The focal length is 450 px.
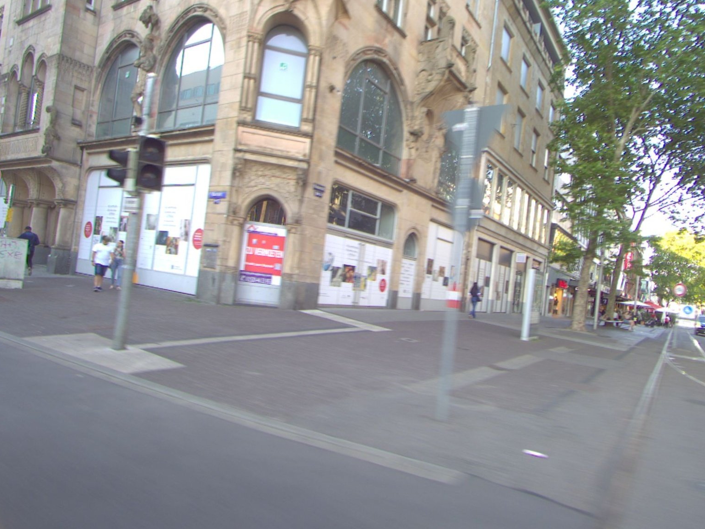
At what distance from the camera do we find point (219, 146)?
1384 centimetres

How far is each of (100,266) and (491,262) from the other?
68.7ft

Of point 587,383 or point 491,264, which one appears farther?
point 491,264

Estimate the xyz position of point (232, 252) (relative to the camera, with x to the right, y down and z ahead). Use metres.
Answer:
(-3.45, -0.33, 13.46)

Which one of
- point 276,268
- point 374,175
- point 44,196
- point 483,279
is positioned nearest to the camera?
point 276,268

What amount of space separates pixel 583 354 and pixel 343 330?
8.20 m

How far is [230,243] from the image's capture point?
13.5m

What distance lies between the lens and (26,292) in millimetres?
13860

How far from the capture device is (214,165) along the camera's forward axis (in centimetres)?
1390

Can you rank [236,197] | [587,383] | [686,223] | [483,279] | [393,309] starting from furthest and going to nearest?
[686,223], [483,279], [393,309], [236,197], [587,383]

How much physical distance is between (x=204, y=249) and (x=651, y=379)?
12.3 metres

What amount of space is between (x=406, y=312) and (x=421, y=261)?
2.30m

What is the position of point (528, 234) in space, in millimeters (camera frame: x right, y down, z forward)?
(12780, -2083, 32171)

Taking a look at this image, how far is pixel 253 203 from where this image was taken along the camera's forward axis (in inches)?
540

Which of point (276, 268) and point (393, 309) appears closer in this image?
point (276, 268)

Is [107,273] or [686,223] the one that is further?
[686,223]

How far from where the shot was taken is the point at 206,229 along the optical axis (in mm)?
13818

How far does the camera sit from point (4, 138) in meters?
21.9

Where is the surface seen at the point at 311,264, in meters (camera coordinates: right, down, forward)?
(-1.23, 0.00, 14.05)

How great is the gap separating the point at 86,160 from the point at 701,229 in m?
37.2

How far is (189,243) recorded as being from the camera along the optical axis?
15093mm

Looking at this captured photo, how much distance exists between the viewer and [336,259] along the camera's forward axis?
51.5 feet

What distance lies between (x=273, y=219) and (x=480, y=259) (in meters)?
12.6
